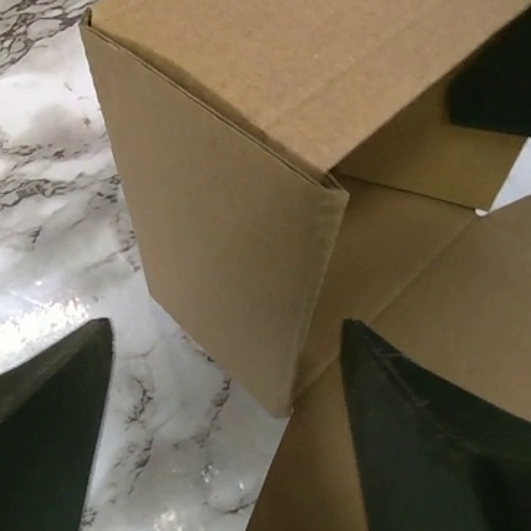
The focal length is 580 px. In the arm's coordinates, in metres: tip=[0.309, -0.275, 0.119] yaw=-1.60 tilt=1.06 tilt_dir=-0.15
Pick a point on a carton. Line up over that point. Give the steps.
Carton: pixel (306, 190)
Spot straight below the gripper: (221, 336)
Gap right in the image ~ 0.002 m
Gap up in the image ~ 0.019 m
Image right, in the arm's axes = (cos(yaw), sin(yaw)) = (cos(-1.60), sin(-1.60)) = (-0.029, -1.000)
Image up, in the arm's axes = (-sin(yaw), cos(yaw)) = (1.000, -0.029)
Move = gap right * image right + gap up * image up = 0.002 * (-0.029, -1.000) + 0.019 * (1.000, -0.029) = (0.019, -0.003) m
New position = tip + move = (0.309, -0.275) + (0.019, -0.003) = (0.328, -0.278) m
Distance to move = sqrt(0.019**2 + (-0.003)**2) = 0.019 m
Lined up before moving (within 0.02 m)? 0.019 < 0.02, so yes
